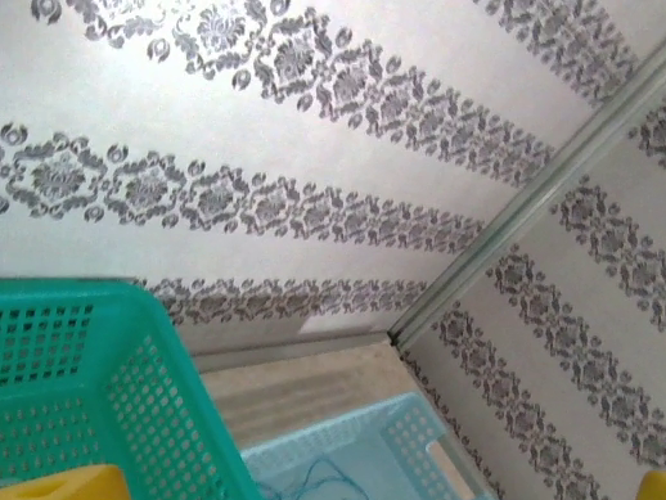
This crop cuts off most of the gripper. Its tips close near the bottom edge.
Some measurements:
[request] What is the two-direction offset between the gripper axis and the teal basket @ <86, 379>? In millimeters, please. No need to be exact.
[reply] Left by 266 millimeters / down by 184 millimeters
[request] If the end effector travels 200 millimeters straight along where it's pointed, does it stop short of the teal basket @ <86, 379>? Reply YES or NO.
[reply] YES
